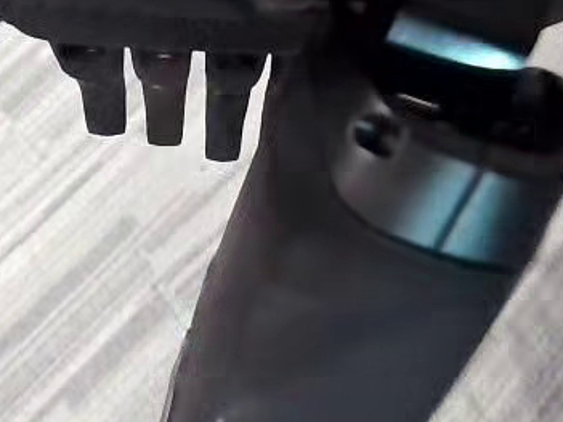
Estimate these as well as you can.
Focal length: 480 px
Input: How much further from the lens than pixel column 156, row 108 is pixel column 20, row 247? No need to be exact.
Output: 596 mm
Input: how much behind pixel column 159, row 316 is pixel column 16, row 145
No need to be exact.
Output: 157 mm
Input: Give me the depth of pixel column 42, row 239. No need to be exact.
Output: 752 mm
